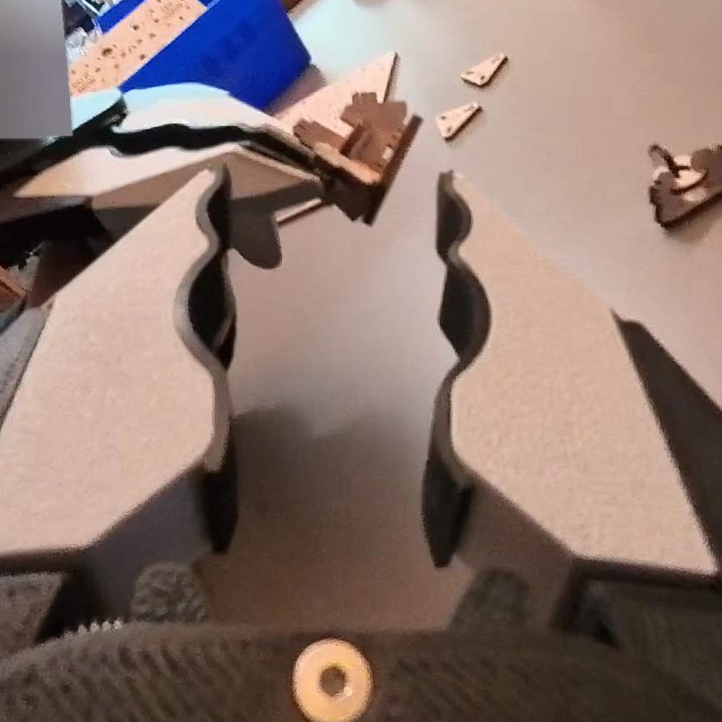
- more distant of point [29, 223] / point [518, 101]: Point [518, 101]
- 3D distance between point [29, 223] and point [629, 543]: 17.1 centimetres
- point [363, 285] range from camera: 31.3 centimetres
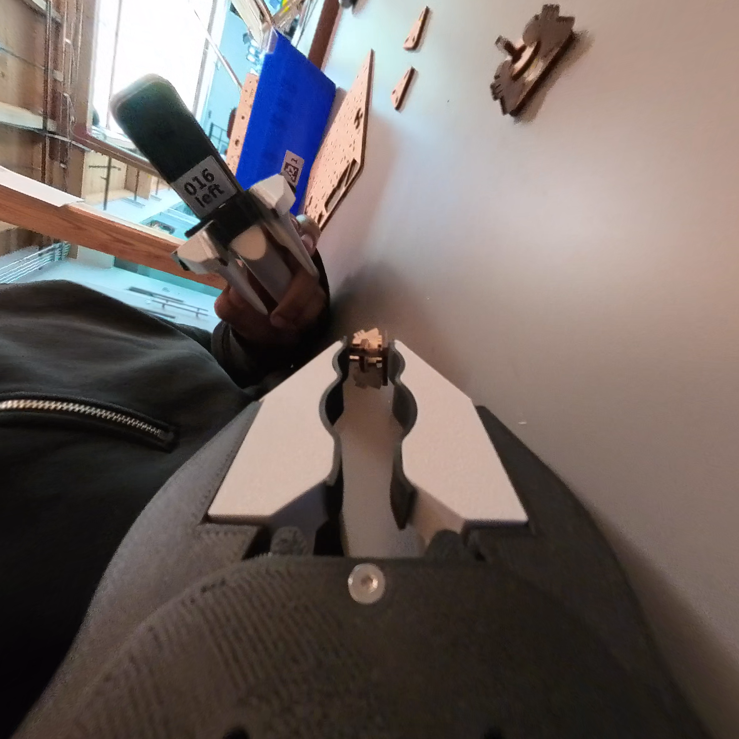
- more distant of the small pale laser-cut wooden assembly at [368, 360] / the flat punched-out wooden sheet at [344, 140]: The flat punched-out wooden sheet
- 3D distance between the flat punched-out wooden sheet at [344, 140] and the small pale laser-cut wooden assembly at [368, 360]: 33.4 centimetres
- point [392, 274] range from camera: 20.4 centimetres
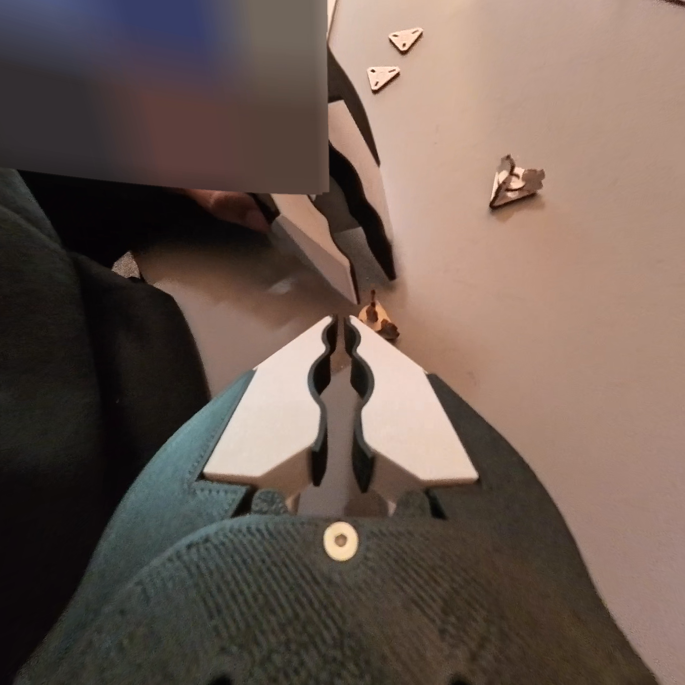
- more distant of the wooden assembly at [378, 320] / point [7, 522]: The wooden assembly at [378, 320]
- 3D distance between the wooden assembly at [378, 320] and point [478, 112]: 18.8 centimetres
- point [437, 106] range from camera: 23.1 centimetres
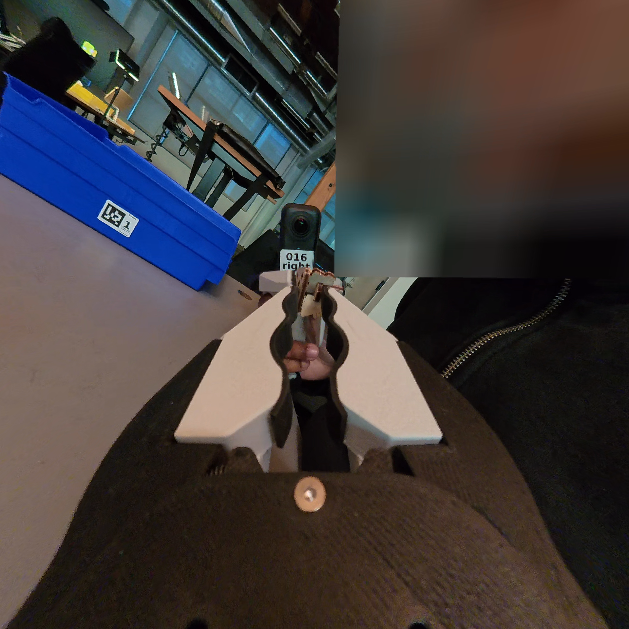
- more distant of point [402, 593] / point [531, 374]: Point [531, 374]
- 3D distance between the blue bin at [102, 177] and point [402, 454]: 43.7 centimetres
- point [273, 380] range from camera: 7.9 centimetres
